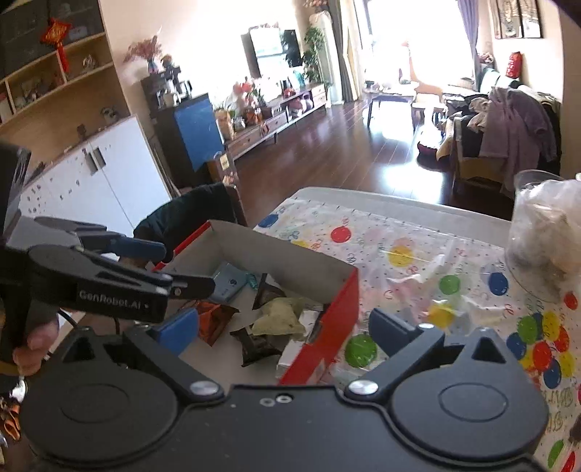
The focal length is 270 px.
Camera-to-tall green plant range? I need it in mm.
3478
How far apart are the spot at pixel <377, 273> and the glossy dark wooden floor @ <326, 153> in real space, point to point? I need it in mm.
2527
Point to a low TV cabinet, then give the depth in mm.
<290, 108>, 3296 millimeters
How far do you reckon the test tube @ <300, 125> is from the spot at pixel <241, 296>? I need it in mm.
not in this picture
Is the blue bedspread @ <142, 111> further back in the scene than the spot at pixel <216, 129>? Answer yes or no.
not in frame
